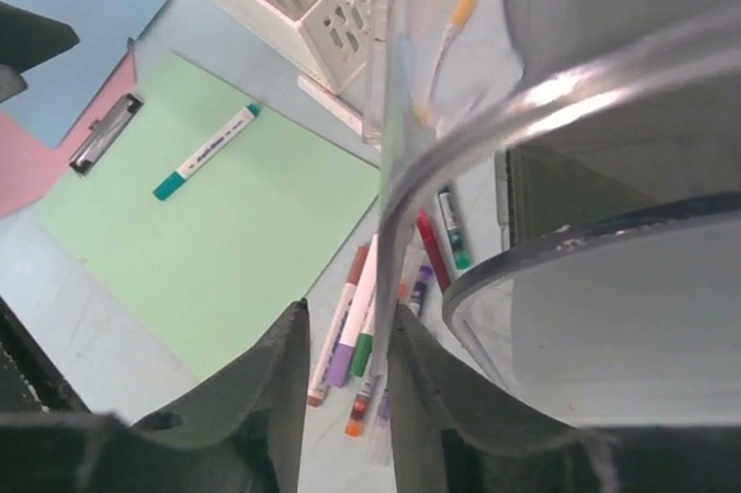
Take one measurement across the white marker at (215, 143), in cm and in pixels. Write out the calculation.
Physical size ~ 12.4 cm
Opposite edges: (157, 196), (257, 106)
Size in pixels = sqrt((257 - 157)**2 + (196 - 106)**2) = 135 px
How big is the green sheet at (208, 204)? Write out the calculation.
Physical size ~ 21.6 cm
Opposite edges: (126, 305), (281, 116)
Size in pixels = sqrt((281 - 126)**2 + (305 - 116)**2) = 244 px
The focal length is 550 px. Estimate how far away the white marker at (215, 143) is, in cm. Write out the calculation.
Depth = focal length * physical size / size in pixels = 550 * 12.4 / 135 = 50.5 cm
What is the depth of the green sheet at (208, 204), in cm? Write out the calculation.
Depth = focal length * physical size / size in pixels = 550 * 21.6 / 244 = 48.7 cm
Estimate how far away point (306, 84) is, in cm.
48.9
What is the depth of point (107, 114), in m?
0.560
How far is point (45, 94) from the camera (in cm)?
61.4
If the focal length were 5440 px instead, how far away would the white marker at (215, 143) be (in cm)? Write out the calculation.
Depth = focal length * physical size / size in pixels = 5440 * 12.4 / 135 = 499.7 cm
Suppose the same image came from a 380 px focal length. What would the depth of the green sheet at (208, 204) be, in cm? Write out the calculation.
Depth = focal length * physical size / size in pixels = 380 * 21.6 / 244 = 33.6 cm
